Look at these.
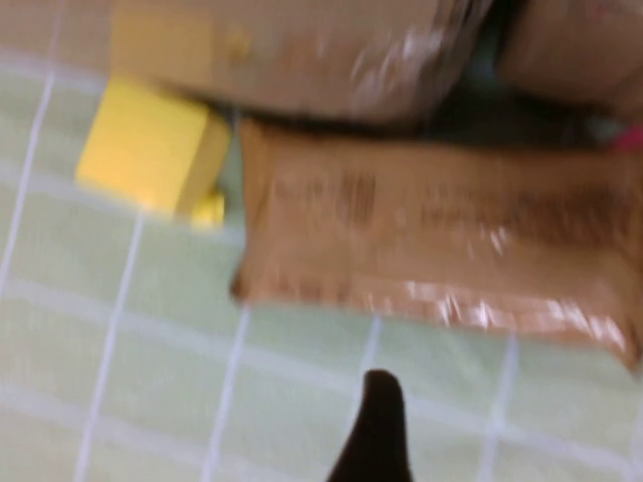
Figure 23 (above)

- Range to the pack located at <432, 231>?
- ~7.4 in
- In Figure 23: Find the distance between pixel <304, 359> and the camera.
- ~9.4 in
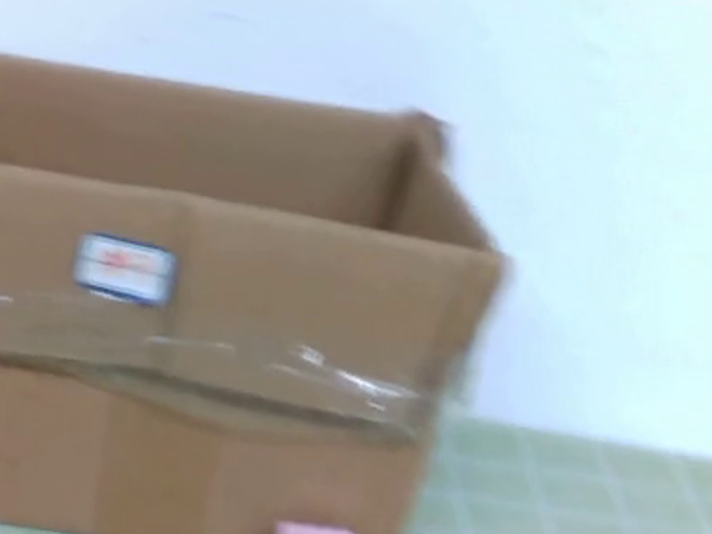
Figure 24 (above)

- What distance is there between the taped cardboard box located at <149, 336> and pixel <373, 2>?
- ~9.4 in
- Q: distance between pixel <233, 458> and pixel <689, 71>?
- ~12.9 in
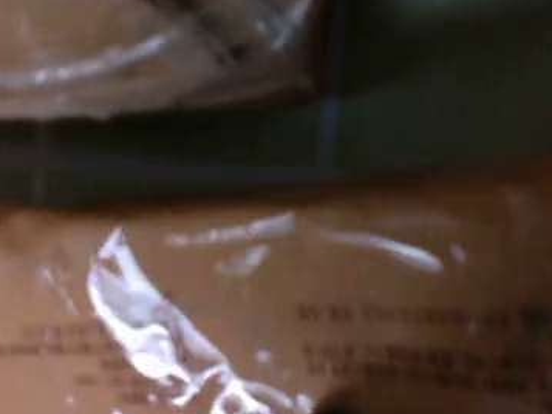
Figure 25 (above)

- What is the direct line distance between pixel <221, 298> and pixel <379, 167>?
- ~2.2 in
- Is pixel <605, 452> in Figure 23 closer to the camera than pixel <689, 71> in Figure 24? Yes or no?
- yes
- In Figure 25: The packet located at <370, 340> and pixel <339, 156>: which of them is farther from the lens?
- pixel <339, 156>
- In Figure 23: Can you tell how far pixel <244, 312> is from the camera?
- ~9.4 in
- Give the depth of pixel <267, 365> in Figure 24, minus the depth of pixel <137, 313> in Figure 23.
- 9.6 in
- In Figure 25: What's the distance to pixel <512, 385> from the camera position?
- ~4.2 in
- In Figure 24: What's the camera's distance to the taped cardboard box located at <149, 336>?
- ~18.8 in
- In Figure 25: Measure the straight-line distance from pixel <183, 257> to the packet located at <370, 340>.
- ~1.0 in
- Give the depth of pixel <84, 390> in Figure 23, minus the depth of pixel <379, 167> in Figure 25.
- 3.3 in
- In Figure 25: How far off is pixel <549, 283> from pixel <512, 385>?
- ~0.5 in
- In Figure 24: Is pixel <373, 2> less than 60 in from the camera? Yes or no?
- yes
